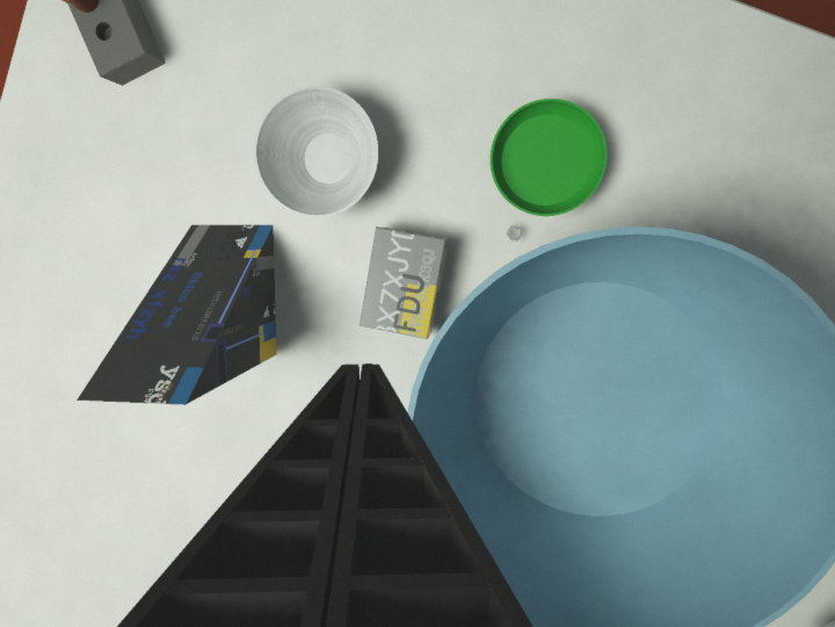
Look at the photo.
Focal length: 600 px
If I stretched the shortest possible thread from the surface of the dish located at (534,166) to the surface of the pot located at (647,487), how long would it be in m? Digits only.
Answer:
0.031
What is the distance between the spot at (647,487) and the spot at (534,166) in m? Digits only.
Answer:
0.228
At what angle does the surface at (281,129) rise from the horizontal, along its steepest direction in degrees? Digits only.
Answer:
54
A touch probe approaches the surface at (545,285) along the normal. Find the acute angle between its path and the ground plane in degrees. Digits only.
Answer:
31
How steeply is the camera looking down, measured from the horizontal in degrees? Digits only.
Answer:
79
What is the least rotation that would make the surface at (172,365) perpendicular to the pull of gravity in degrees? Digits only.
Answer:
54
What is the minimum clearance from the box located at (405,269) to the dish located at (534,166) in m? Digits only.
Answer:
0.044
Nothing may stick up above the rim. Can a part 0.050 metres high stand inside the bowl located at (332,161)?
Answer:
no
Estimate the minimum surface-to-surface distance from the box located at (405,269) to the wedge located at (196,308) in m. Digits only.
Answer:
0.067
